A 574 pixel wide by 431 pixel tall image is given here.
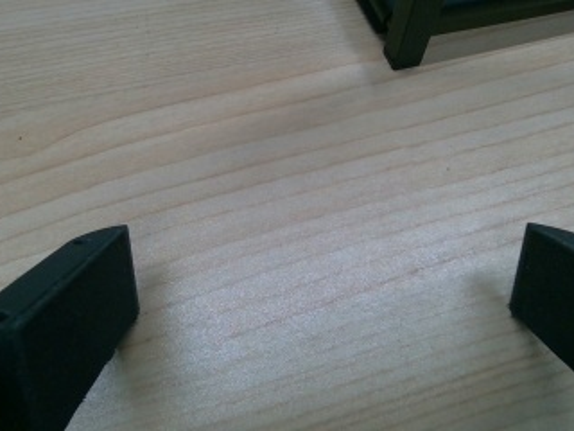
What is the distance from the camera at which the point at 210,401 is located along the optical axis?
0.245 feet

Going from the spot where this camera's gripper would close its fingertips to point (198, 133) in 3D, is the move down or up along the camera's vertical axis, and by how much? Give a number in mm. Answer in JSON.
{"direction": "up", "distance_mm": 29}

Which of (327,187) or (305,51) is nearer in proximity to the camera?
(327,187)

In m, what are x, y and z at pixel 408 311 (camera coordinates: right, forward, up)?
(0.026, 0.083, -0.020)

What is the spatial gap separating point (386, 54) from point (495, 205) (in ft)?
0.176

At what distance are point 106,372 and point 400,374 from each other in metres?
0.058

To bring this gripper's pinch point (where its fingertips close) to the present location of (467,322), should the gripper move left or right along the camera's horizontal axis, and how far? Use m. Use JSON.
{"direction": "right", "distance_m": 0.030}

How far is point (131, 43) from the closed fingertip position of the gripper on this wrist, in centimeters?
8.2

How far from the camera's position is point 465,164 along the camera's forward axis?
100 millimetres

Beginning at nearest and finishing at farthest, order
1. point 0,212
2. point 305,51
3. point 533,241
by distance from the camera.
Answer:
1. point 533,241
2. point 0,212
3. point 305,51

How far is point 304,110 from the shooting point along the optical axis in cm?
10.7

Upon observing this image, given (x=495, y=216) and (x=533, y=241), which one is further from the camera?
(x=495, y=216)

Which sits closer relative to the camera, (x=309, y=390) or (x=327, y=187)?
(x=309, y=390)

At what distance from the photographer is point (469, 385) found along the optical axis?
0.076 meters

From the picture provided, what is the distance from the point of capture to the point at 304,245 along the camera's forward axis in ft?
0.293

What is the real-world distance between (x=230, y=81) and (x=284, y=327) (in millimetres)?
70

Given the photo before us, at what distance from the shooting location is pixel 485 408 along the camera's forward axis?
0.244 ft

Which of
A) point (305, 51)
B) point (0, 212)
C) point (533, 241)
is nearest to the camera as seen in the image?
point (533, 241)

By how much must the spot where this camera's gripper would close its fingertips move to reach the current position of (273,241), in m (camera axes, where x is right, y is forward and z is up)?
(-0.011, -0.024, 0.002)

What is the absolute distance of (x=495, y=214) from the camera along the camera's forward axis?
93mm

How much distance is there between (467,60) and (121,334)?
0.384 ft

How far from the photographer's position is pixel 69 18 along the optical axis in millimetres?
123

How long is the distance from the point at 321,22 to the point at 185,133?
5.8 centimetres

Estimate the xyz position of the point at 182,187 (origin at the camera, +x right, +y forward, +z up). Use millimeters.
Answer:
(-26, 96, 7)

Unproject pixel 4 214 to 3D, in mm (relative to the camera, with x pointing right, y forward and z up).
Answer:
(-68, 92, 0)

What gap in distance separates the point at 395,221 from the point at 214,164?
1.84 inches

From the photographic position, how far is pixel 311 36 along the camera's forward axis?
120mm
